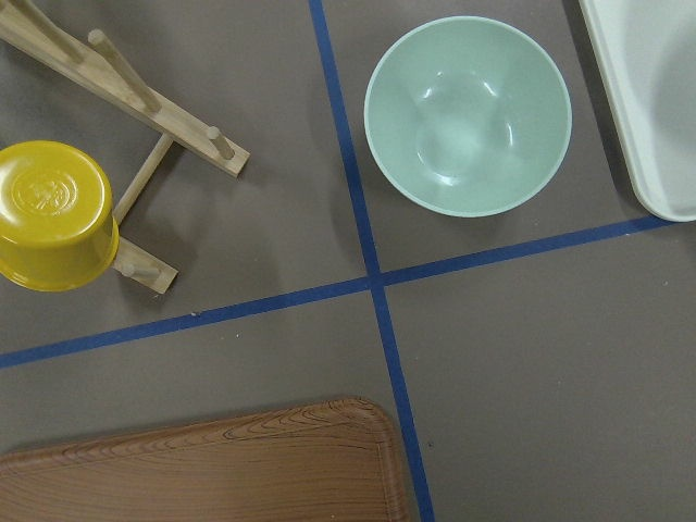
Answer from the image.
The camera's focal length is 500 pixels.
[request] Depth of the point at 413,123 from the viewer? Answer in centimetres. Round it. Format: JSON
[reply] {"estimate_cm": 37}
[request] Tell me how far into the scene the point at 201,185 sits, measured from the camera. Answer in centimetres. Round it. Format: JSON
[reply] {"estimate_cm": 38}
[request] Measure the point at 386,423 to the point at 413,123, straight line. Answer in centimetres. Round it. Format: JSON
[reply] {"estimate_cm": 22}
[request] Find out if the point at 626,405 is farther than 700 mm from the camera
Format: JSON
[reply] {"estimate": false}
